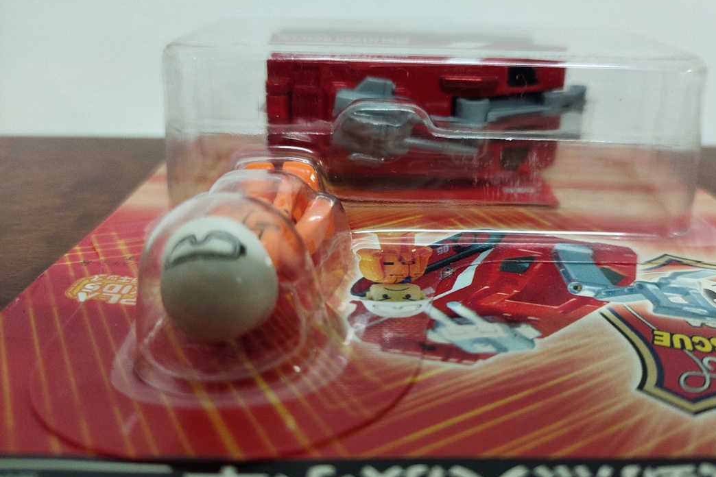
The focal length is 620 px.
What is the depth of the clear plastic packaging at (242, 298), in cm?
11.3
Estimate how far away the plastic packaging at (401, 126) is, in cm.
16.9
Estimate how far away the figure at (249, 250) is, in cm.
11.3
